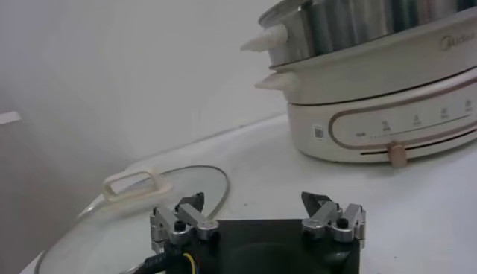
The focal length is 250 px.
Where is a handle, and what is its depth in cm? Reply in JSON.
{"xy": [112, 195], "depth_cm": 39.5}
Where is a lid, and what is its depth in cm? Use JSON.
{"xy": [105, 246], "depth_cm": 32.6}
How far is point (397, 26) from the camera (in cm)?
23.1
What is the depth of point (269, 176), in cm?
37.3
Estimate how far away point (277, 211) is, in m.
0.28
